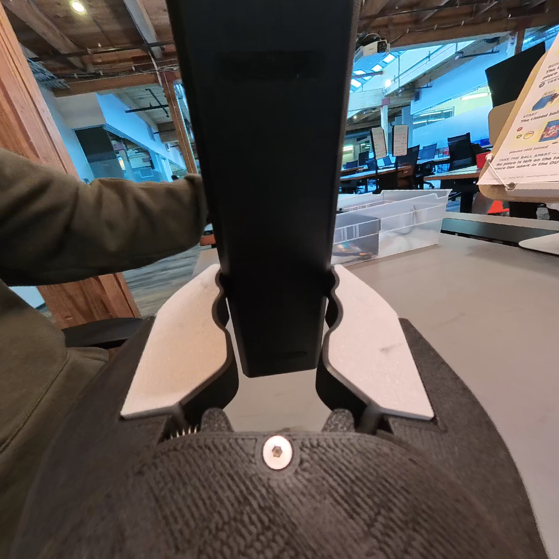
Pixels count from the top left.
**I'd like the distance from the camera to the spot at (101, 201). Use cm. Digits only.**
35.2

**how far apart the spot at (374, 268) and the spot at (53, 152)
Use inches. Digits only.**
36.6

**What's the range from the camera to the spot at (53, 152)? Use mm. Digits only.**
707

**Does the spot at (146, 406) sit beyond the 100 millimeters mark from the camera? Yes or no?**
No

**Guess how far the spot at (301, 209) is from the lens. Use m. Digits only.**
0.094

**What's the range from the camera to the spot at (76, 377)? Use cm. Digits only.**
25.6

